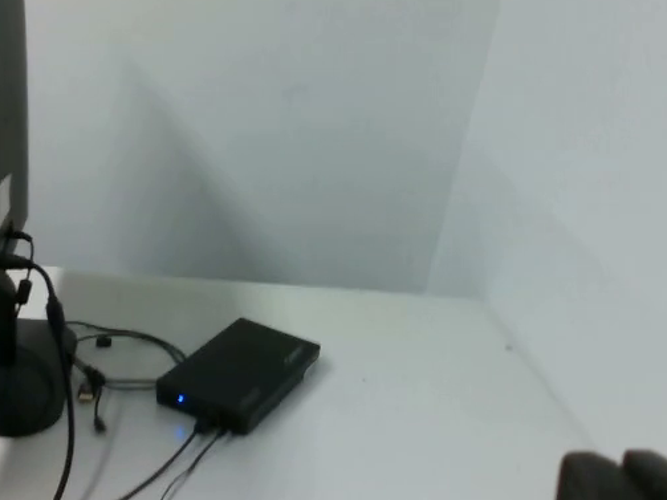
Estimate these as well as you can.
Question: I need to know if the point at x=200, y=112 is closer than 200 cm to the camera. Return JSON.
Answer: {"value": true}

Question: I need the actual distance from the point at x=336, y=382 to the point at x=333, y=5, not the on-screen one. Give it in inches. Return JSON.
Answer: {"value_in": 21.5}

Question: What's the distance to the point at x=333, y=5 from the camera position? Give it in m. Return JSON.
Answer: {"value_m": 1.172}

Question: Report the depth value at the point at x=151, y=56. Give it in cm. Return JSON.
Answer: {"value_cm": 115.9}

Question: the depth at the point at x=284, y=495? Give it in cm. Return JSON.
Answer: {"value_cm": 76.5}

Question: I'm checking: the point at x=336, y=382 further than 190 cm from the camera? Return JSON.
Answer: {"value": false}

